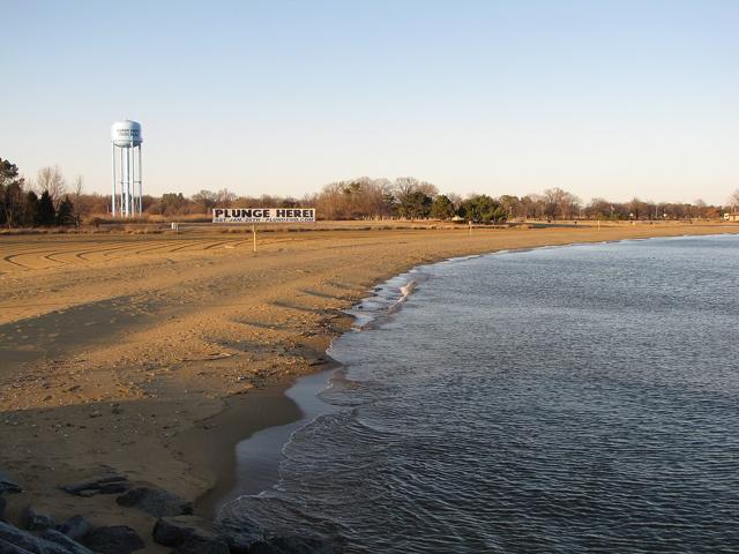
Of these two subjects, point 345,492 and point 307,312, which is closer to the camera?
point 345,492

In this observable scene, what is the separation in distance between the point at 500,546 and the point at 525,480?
175 centimetres

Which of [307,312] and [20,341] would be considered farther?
[307,312]

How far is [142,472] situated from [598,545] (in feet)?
16.1

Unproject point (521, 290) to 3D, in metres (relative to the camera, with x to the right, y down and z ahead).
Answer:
(6.39, 0.56, 30.50)

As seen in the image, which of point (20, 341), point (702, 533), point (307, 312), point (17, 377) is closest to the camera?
point (702, 533)

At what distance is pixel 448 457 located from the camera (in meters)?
9.34

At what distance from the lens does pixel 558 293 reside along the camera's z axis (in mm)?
29406

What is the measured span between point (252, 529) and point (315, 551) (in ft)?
2.57

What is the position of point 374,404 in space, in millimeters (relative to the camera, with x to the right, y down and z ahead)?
(85, 2097, 11914)

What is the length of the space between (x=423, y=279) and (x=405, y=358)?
18997 millimetres

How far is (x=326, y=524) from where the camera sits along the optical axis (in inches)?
288

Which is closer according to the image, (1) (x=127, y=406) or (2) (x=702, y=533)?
(2) (x=702, y=533)

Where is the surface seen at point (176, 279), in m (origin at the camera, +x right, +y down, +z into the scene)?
(-7.20, 0.11, 27.00)

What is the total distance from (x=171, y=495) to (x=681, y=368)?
11251mm

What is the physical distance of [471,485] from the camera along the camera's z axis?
8.41m

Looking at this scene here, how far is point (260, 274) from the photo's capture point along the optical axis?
30.4 metres

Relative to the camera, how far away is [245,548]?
246 inches

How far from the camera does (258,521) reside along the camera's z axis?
7.32 metres

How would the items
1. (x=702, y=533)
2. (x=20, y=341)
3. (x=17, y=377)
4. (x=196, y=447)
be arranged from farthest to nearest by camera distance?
1. (x=20, y=341)
2. (x=17, y=377)
3. (x=196, y=447)
4. (x=702, y=533)

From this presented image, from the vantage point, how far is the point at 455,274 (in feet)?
126

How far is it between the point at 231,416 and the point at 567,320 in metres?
13.6

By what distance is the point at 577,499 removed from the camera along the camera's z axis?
8.09 m
